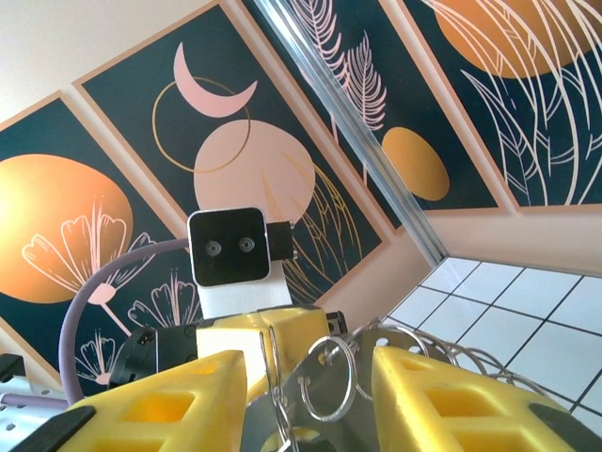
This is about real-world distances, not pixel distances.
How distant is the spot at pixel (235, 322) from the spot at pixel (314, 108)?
72.8 cm
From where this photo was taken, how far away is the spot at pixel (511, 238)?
67.4 cm
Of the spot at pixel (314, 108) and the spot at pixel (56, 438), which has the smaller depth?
The spot at pixel (56, 438)
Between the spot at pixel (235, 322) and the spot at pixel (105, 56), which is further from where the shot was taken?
The spot at pixel (105, 56)
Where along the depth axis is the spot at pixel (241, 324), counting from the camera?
13.4 cm
